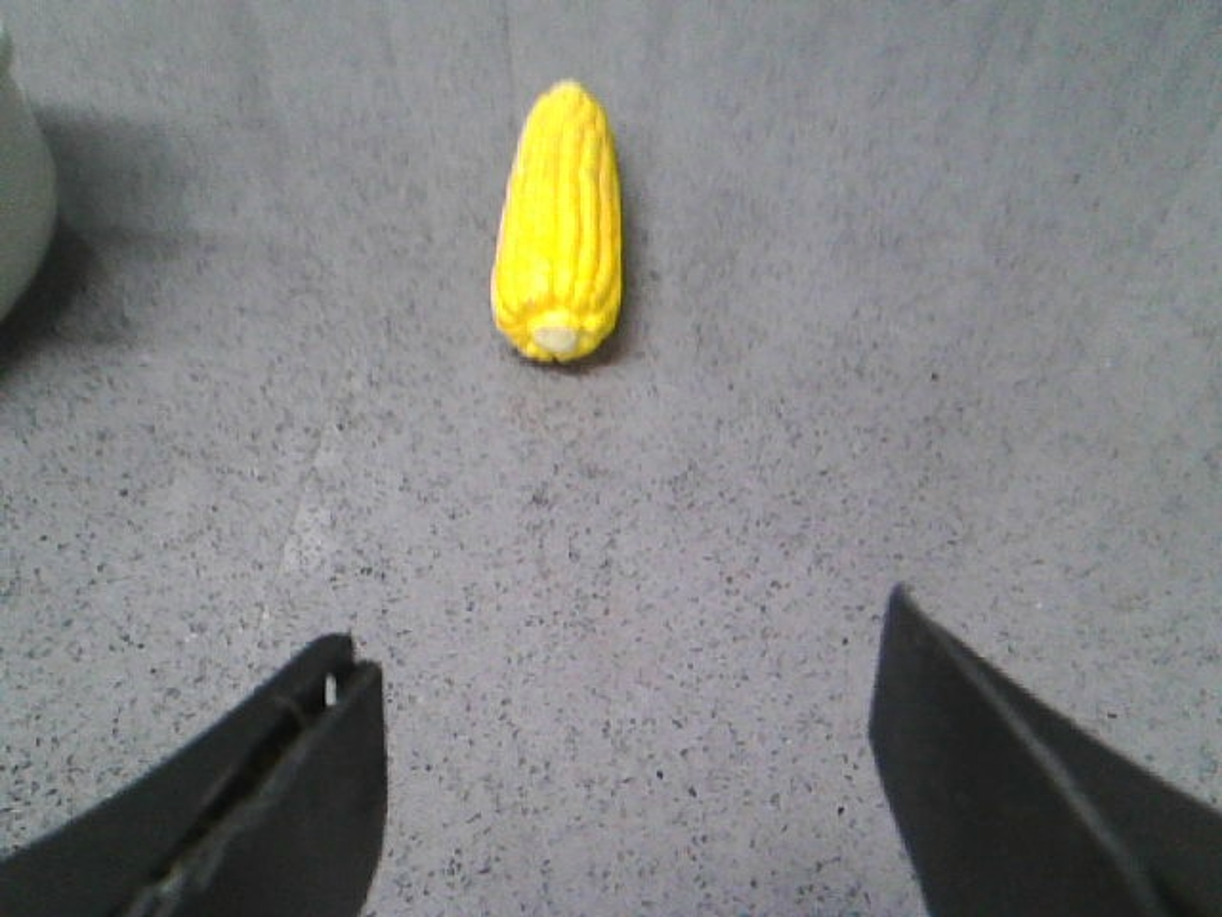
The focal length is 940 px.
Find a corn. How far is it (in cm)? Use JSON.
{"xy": [558, 276], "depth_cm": 35.4}
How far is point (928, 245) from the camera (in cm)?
43.9
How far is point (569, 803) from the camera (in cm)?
26.8
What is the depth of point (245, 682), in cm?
29.0
